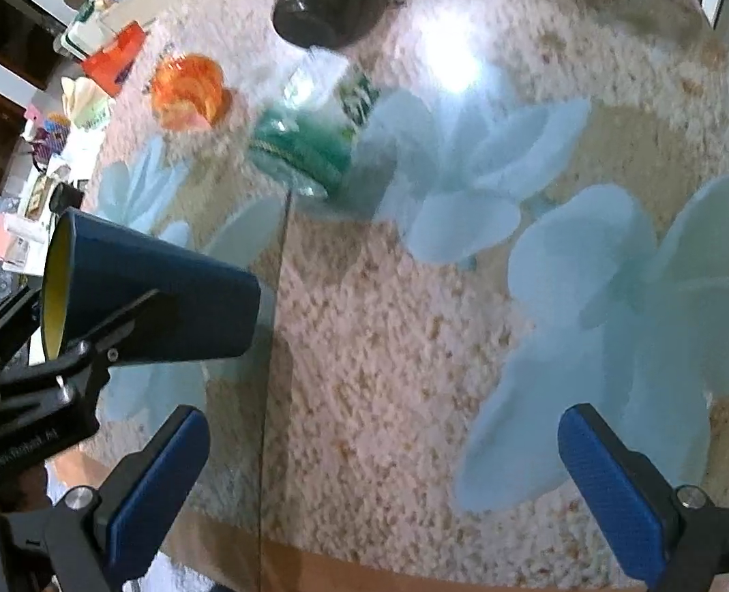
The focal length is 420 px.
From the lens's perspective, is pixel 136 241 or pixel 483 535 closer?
pixel 136 241

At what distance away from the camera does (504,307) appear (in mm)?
216

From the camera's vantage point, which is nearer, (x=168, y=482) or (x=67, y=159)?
(x=168, y=482)

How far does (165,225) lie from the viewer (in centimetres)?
33.7

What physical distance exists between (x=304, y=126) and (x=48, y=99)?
13.428ft

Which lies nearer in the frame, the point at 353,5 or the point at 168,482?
the point at 168,482

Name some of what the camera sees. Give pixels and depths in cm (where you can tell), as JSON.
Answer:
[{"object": "round table", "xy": [383, 344], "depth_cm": 23.8}, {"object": "cup", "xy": [191, 288], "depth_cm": 19.3}, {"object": "orange glass jar", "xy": [189, 91]}, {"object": "green-labelled plastic bottle", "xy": [315, 132], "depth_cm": 22.1}]

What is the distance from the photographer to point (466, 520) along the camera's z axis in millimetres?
199

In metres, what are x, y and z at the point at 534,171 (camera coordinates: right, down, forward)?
(0.099, -0.073, 0.223)

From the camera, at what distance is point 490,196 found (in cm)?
23.1

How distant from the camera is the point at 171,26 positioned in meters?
0.444

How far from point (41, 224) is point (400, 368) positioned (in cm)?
141.5

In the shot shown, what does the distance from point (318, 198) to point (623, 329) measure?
8.09 inches

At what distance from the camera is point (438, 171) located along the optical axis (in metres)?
0.246

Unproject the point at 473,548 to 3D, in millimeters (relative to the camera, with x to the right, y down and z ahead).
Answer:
(58, 139, 194)

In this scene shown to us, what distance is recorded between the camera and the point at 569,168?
21.5 centimetres

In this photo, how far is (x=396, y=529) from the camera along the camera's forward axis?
0.697 feet

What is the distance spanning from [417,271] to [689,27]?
0.284 m
